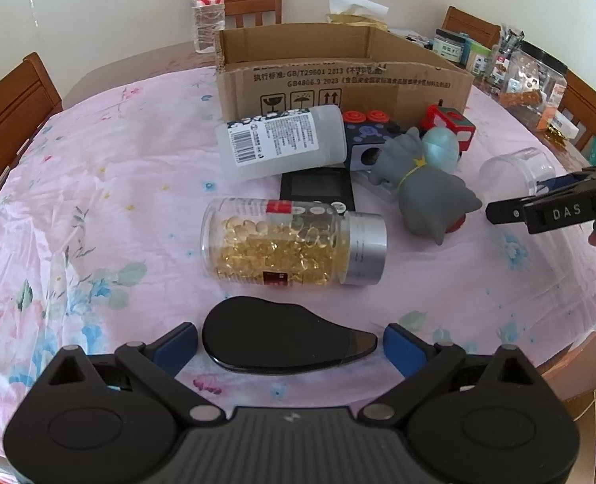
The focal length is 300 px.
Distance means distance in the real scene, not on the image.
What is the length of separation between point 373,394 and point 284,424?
9.1 cm

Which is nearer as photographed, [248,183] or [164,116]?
[248,183]

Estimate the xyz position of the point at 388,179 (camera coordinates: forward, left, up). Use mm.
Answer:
(190, -61, 42)

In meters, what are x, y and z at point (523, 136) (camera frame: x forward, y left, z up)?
(0.321, -0.334, 0.162)

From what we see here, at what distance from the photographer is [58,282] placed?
0.506ft

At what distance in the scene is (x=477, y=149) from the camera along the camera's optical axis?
0.28m

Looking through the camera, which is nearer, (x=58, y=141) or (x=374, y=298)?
(x=374, y=298)

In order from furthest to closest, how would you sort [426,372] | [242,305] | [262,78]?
1. [262,78]
2. [242,305]
3. [426,372]

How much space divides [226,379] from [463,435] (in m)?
0.11

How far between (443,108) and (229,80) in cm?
18.6

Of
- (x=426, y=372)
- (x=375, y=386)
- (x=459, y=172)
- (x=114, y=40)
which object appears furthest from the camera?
(x=114, y=40)

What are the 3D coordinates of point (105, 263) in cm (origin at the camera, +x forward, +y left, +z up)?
(16.8, 12.9, -1.3)

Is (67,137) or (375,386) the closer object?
(375,386)

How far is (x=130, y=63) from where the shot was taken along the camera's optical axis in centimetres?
48.3

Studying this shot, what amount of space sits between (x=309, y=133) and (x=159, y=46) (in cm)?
129.2

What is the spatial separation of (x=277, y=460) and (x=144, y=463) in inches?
1.00

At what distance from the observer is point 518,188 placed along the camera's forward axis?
7.27 inches

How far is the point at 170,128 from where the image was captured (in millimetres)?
273

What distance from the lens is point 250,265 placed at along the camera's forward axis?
14.2cm

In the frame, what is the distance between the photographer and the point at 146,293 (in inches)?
6.21

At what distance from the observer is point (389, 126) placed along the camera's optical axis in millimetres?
214

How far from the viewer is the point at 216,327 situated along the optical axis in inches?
5.61

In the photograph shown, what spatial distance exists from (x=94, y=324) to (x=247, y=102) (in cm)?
18.9
